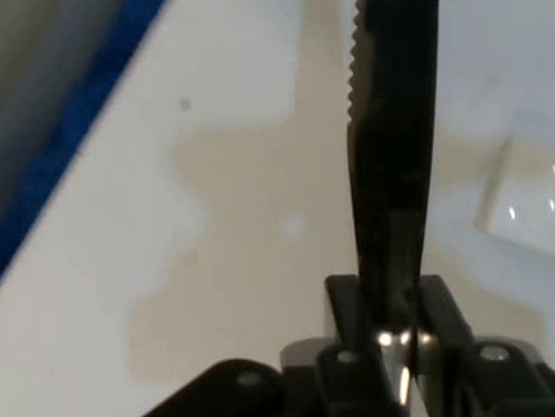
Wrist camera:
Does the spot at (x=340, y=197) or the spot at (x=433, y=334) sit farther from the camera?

The farther one is the spot at (x=340, y=197).

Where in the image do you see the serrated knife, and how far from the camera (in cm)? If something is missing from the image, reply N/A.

(x=397, y=112), 15 cm

